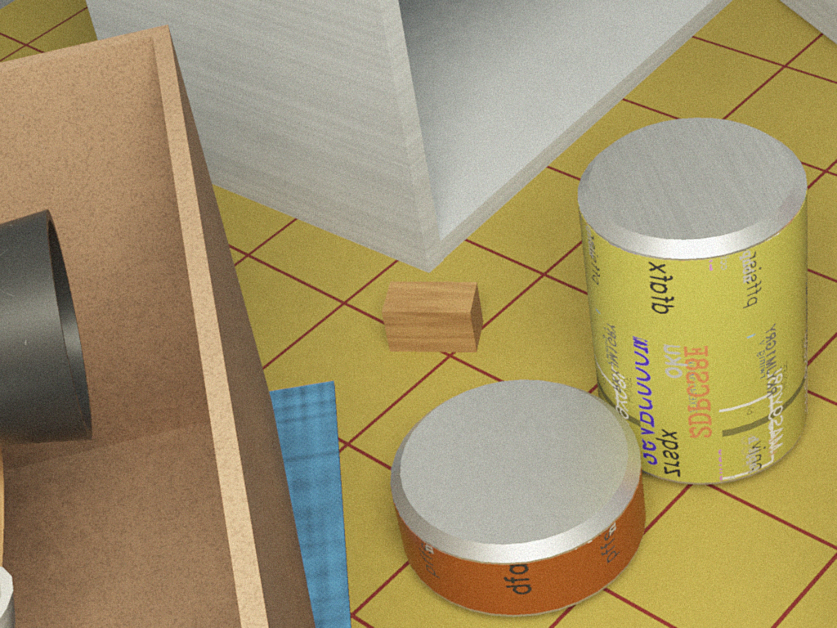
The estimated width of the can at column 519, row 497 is 8 centimetres.
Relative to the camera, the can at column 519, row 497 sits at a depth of 57 centimetres.
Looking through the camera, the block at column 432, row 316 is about 68 centimetres away.
